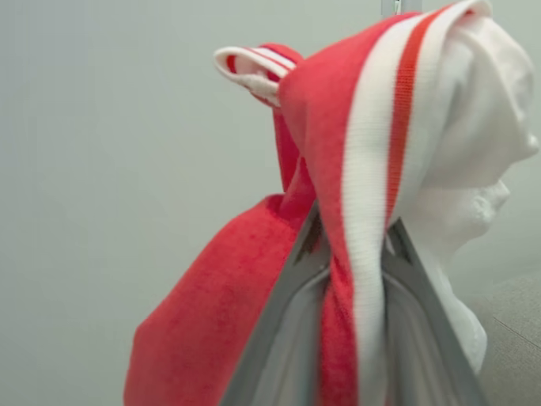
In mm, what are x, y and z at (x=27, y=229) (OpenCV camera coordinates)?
(-340, 36, 610)

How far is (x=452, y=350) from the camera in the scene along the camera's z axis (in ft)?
0.194

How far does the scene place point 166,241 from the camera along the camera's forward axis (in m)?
0.670

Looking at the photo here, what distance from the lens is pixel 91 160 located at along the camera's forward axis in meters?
0.608

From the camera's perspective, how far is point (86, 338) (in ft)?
2.215

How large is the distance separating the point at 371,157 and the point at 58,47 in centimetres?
60.6

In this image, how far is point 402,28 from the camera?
75 millimetres

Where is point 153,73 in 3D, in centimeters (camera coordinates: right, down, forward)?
(-16.9, -19.1, 59.7)

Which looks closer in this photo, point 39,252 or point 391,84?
point 391,84

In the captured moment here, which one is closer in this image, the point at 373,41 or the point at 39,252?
the point at 373,41

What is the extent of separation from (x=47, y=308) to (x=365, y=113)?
695 mm

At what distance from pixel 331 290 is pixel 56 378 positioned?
0.744 m

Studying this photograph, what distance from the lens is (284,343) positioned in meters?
0.065

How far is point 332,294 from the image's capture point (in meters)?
0.074

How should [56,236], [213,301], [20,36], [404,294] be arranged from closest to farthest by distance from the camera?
1. [404,294]
2. [213,301]
3. [20,36]
4. [56,236]

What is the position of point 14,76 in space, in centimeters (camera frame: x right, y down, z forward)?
(-33.2, -16.7, 55.5)

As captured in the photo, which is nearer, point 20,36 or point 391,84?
point 391,84

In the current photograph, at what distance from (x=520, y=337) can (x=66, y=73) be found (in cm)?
71.5

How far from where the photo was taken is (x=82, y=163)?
607mm

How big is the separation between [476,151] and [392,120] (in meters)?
0.028

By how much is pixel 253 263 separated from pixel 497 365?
546 mm

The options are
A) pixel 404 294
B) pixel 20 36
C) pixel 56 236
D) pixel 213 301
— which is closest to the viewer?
pixel 404 294

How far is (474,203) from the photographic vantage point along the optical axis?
9.5 centimetres
